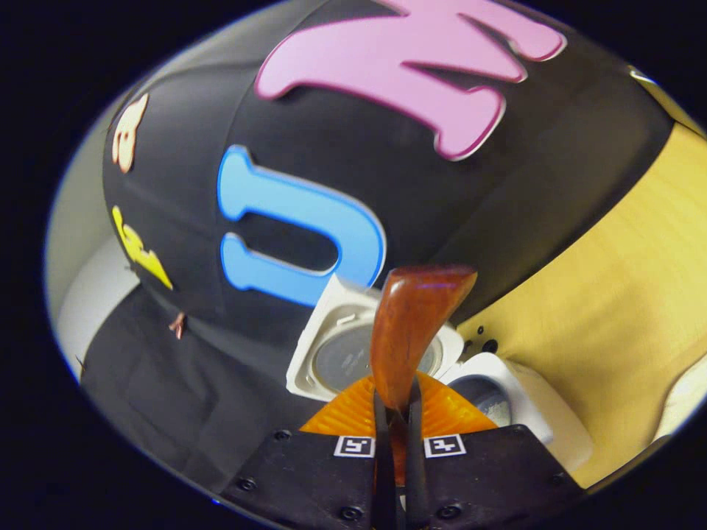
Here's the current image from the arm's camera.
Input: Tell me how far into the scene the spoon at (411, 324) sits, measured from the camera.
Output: The camera is 0.082 metres from the spoon at (411, 324).
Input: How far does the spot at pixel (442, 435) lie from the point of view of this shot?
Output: Depth: 0.063 metres.
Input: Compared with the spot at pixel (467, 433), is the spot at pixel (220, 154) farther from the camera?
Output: yes
